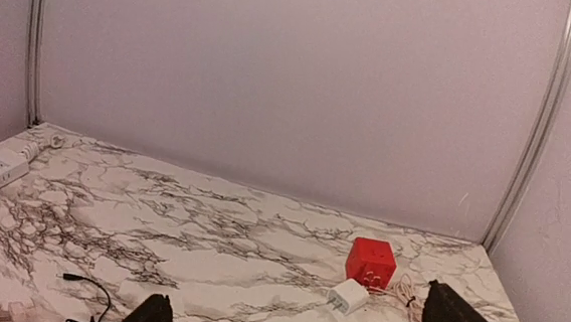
### Determine whether the gripper fingers lie to the left or right of the red cube socket in image coordinates.
left

### Must the gripper travel right to line up horizontally with the plug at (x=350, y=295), which stays where it is?
yep

